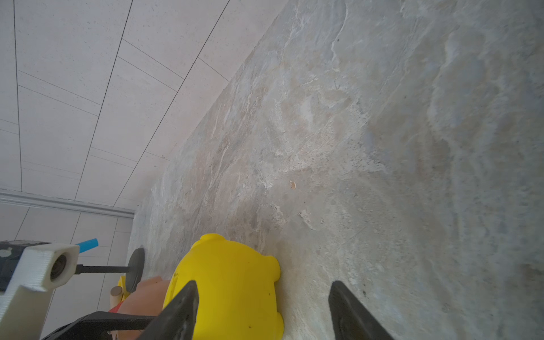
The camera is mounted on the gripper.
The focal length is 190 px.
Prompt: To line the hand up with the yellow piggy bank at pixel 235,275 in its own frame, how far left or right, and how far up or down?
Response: The sideways and vertical offset from the gripper's axis to the yellow piggy bank at pixel 235,275 is 2.5 centimetres to the left and 5.5 centimetres down.

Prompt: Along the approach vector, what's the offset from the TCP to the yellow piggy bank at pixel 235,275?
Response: The yellow piggy bank at pixel 235,275 is 5.1 centimetres ahead.

